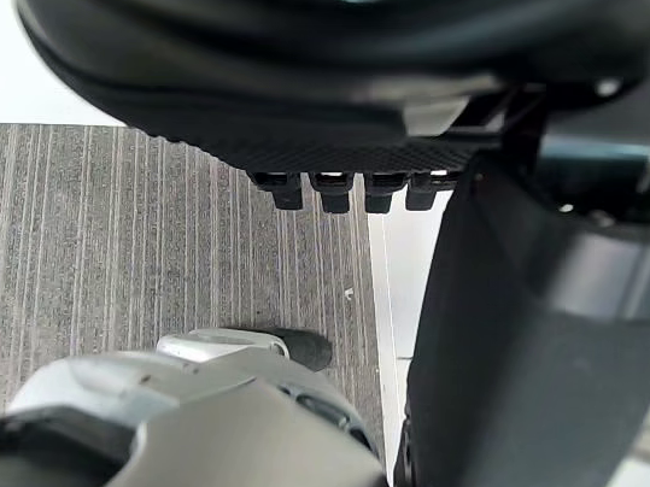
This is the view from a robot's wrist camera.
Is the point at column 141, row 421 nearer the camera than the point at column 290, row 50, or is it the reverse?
The point at column 290, row 50, I think.
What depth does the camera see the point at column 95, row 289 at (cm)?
59.1 centimetres, roughly.
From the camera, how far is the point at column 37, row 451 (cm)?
I'd say 7.7 centimetres.
